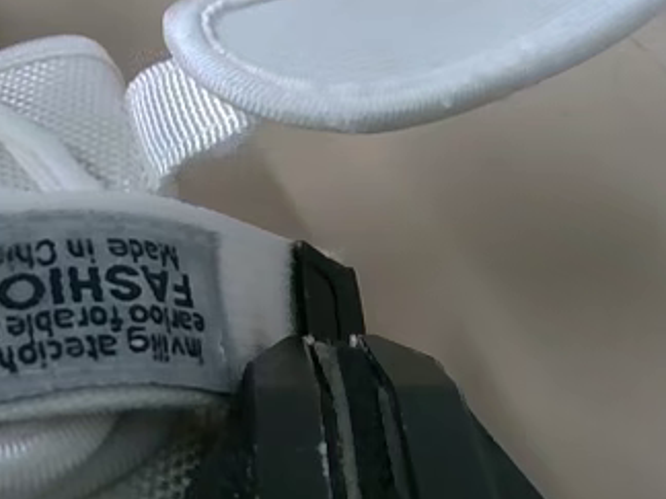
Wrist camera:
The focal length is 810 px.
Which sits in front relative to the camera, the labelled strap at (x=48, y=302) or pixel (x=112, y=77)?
The nearer one is the labelled strap at (x=48, y=302).

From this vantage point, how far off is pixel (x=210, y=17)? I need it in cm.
About 11.1 centimetres from the camera.

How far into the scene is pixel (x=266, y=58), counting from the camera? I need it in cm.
10.4 centimetres.

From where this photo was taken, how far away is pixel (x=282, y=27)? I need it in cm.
Depth: 11.0 centimetres.

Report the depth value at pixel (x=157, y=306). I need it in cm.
I'd say 7.8 centimetres.

